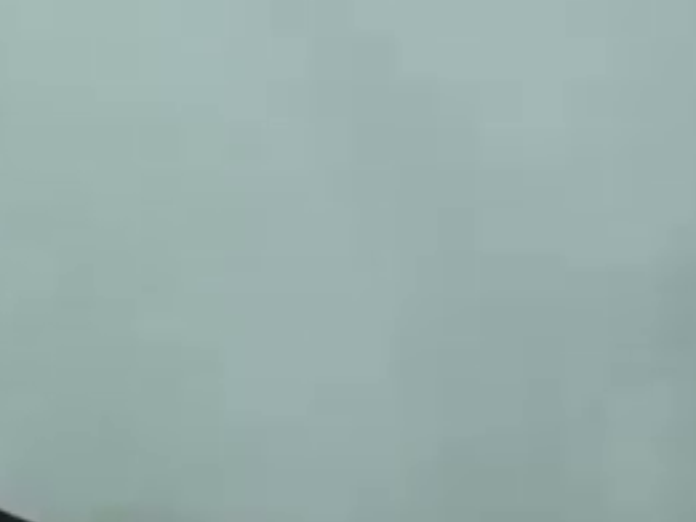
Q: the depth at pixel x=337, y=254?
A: Depth: 386 millimetres.
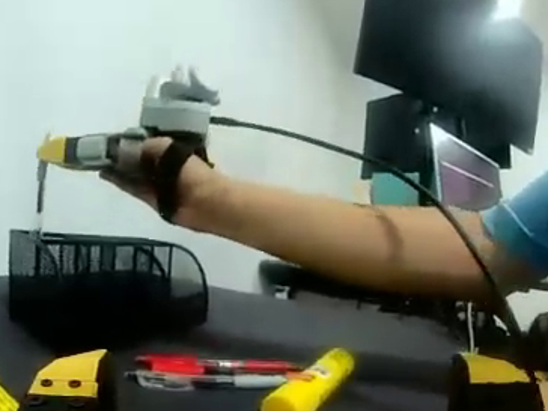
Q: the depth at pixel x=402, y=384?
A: Depth: 233 millimetres.
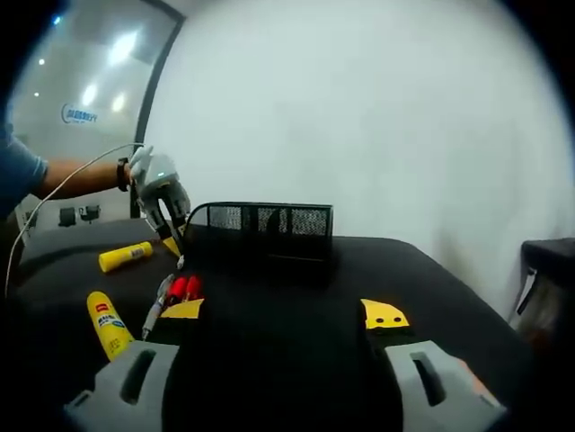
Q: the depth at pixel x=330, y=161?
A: Depth: 534 millimetres.
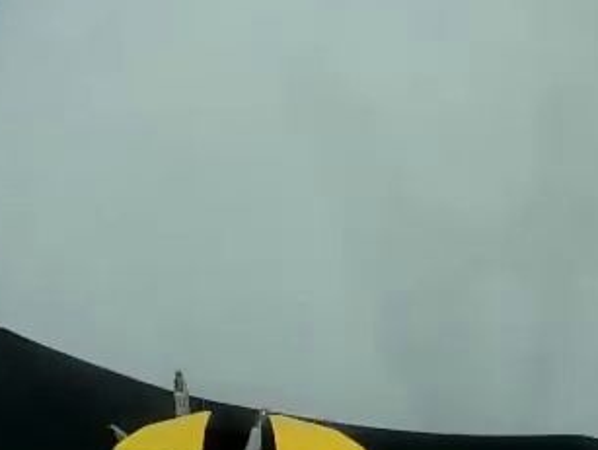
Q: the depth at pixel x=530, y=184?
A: Depth: 407 millimetres.
